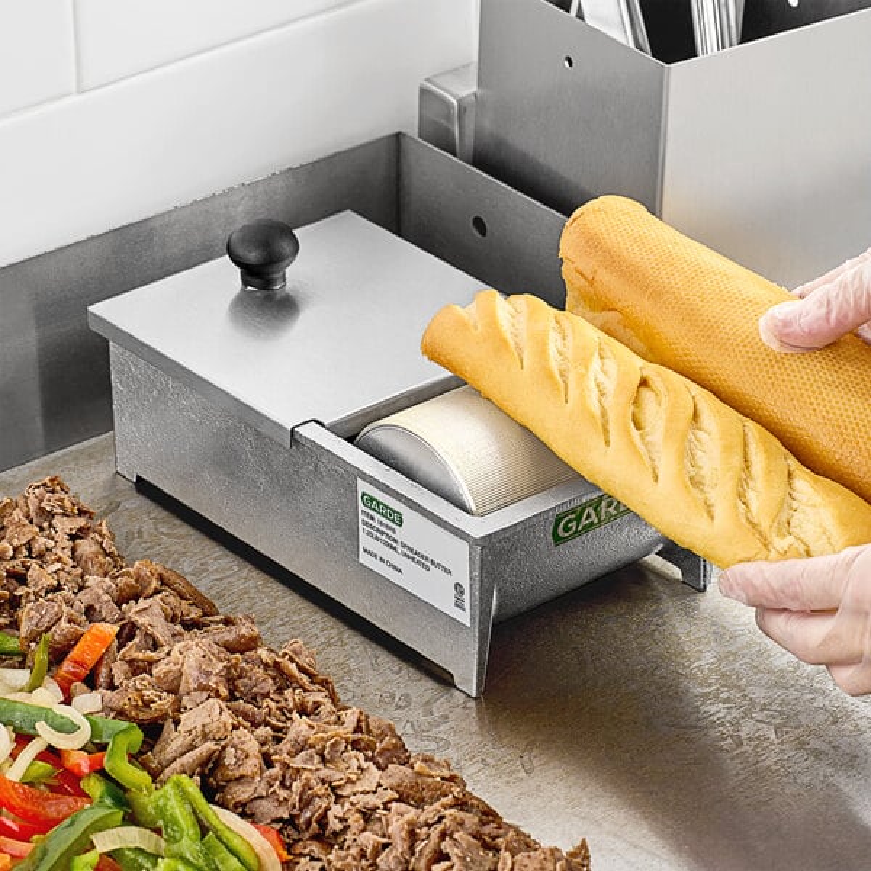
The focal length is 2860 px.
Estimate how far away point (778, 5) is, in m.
1.481
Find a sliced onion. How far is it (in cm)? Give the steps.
Pixel: (129, 839)
Endpoints: (92, 836), (166, 842)
Size in pixels = sqrt((166 - 92)^2 + (842 - 836)^2) = 74 px
True size: about 3.0 cm
Distance = focal length * true size / size in pixels = 2860 * 3.0 / 74 = 115.9 cm
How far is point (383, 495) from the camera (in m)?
1.263
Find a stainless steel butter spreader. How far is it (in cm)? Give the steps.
Pixel: (302, 417)
Endpoints: (145, 286), (703, 587)
Size in pixels = sqrt((703 - 145)^2 + (587 - 286)^2) = 634 px
True size: about 29.5 cm
Distance = focal length * true size / size in pixels = 2860 * 29.5 / 634 = 133.1 cm
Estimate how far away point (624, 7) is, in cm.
142.4
